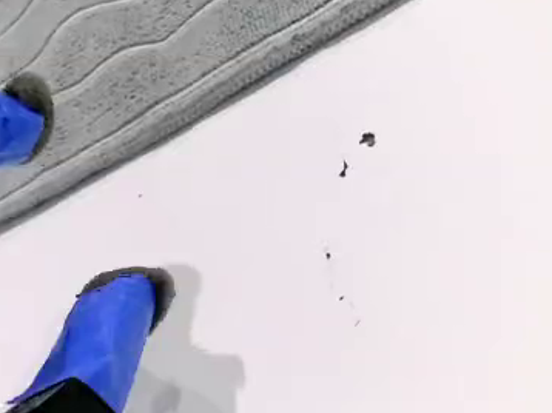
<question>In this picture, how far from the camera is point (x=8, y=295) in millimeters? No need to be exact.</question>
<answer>About 196 millimetres.</answer>
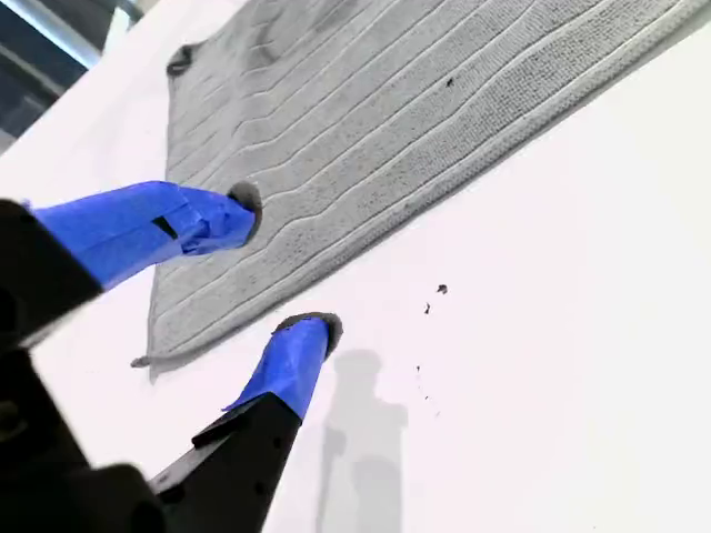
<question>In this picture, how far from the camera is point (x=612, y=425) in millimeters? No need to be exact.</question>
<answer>About 126 millimetres.</answer>
